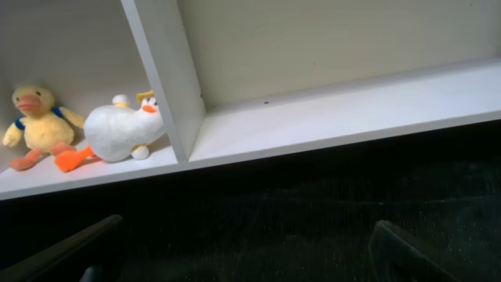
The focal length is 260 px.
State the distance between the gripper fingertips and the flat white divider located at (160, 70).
From the fingertips, the distance to the flat white divider located at (160, 70) comes to 23.5 cm.
